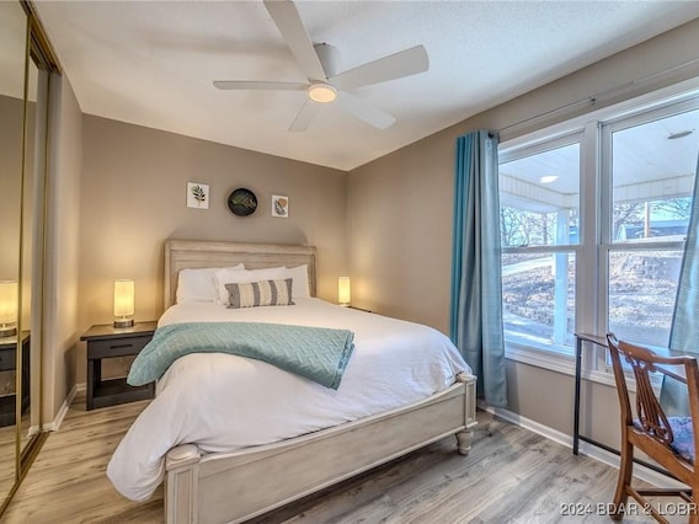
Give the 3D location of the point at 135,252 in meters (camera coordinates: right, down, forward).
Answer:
(-2.16, -0.09, 3.15)

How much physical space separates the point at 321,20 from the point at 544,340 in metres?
2.69

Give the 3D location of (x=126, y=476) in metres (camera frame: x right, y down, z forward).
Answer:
(-0.87, 0.84, 1.21)

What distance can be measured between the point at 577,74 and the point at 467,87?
0.72 m

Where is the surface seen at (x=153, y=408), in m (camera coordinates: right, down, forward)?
(-0.81, 0.61, 1.28)

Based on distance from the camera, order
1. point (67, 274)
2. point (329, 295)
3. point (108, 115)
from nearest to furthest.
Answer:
point (67, 274)
point (108, 115)
point (329, 295)

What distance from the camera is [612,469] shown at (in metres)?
1.99

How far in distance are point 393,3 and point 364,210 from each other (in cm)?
268

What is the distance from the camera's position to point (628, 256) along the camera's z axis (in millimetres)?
2090

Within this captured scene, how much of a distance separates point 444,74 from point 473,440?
2643 mm

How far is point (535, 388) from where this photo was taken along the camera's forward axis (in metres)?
2.46

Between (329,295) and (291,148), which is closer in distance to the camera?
(291,148)

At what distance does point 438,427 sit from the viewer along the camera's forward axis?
201 cm

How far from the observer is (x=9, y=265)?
157cm

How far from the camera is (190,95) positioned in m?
2.58

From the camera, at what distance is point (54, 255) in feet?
7.14

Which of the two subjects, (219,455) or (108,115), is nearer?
(219,455)

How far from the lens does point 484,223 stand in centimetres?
263

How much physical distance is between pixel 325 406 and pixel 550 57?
257 centimetres

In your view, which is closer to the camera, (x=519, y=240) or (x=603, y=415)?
(x=603, y=415)

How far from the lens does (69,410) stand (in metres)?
2.52

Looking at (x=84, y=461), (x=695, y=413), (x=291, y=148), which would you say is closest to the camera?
(x=695, y=413)

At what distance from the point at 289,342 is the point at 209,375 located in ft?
1.40
